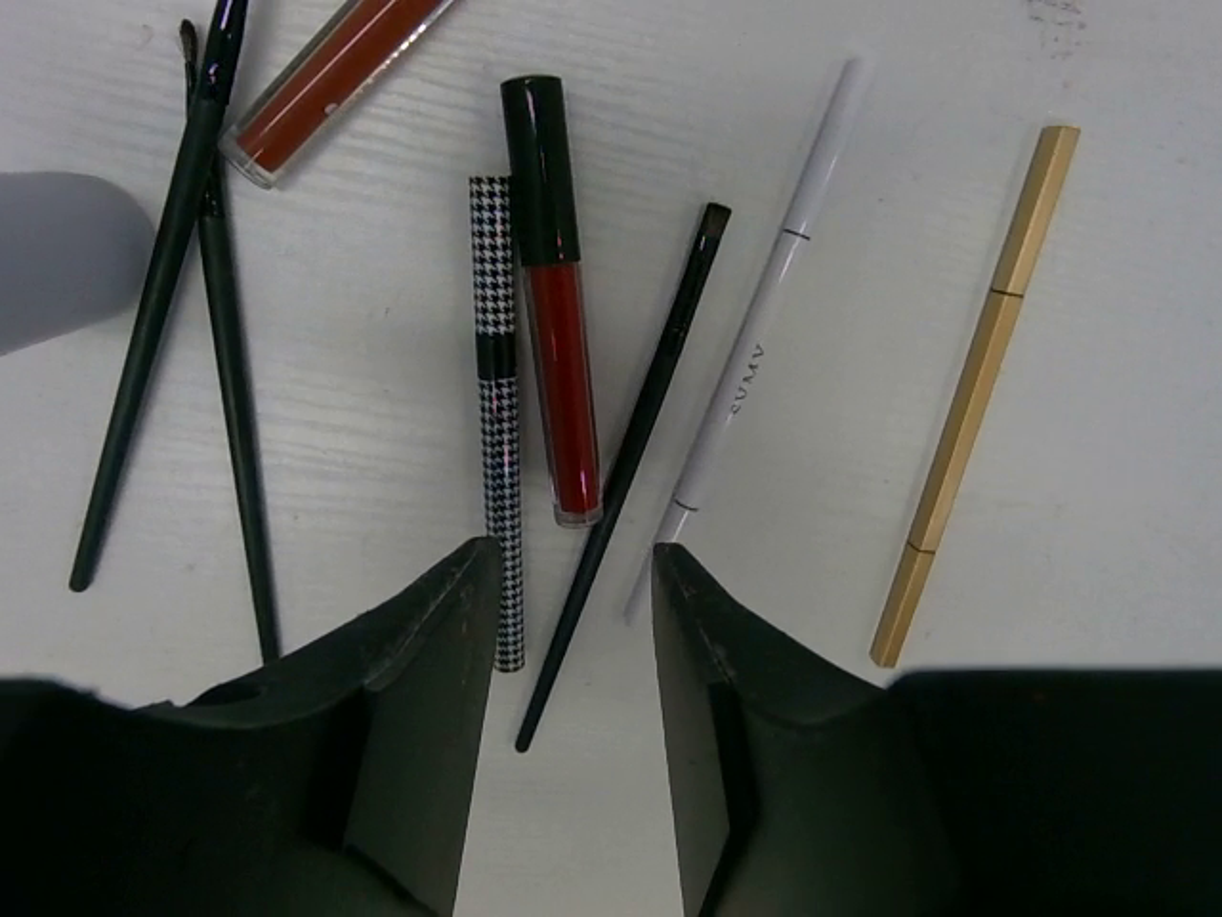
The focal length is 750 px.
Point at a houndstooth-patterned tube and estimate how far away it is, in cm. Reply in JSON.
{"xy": [489, 191], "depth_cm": 16.2}
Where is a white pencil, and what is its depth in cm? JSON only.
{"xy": [739, 371], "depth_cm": 19.0}
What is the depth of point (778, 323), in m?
0.188
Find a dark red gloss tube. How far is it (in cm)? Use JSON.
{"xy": [545, 211], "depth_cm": 16.2}
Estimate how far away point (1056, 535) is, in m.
0.222
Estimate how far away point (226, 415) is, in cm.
17.6
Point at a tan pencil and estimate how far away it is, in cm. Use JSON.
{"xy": [1058, 142], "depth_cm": 17.7}
